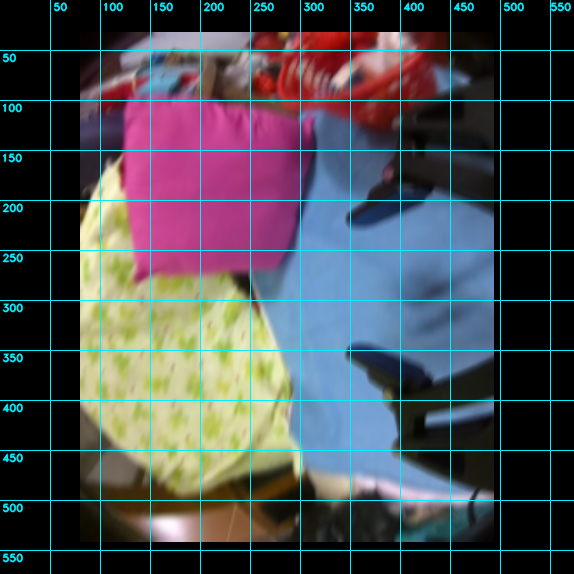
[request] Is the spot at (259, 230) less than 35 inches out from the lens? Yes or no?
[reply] Yes
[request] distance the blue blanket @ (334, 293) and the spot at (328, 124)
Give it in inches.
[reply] 13.7 inches
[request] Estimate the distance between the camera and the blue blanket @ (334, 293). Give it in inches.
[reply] 14.8 inches
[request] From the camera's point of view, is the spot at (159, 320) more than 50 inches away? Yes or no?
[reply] No
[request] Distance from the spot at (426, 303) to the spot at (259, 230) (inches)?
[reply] 12.5 inches
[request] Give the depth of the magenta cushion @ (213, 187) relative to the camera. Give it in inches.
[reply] 10.5 inches
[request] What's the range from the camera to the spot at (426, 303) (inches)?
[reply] 9.2 inches
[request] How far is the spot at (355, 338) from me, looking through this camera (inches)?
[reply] 14.1 inches
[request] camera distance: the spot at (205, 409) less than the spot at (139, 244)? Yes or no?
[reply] No
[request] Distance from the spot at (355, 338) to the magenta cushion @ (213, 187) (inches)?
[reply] 14.6 inches
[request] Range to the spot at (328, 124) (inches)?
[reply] 11.3 inches
